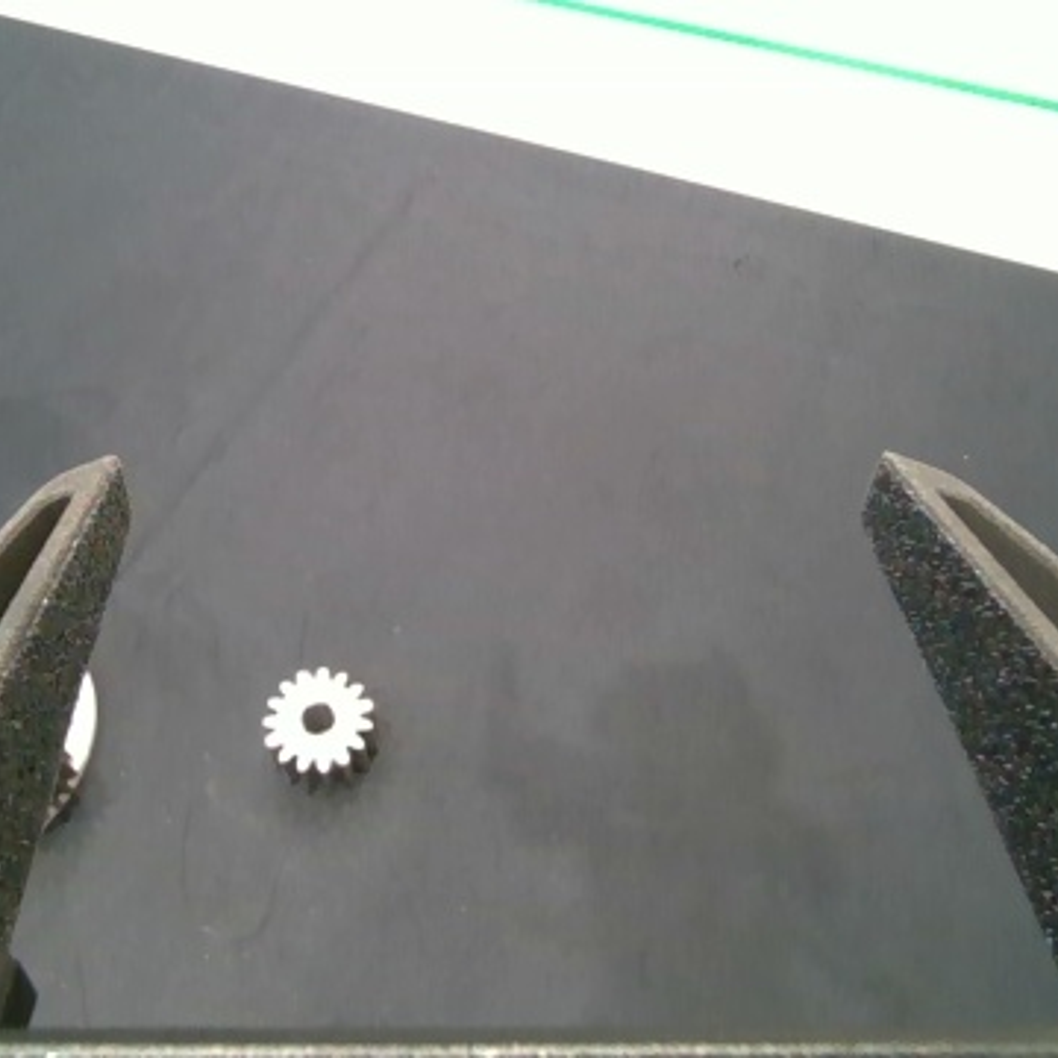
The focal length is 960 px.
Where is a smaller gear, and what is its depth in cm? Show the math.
Position in the image: (321, 730)
Opposite edges: (311, 670), (326, 780)
Apparent size = √((326 − 311)² + (780 − 670)²) = 111 px
True size ≈ 5.3 cm
Depth = focal length × true size / apparent size = 960 × 5.3 / 111 = 45.8 cm
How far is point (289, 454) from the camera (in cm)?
56.6
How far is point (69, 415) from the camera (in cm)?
59.0
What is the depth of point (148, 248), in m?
0.671
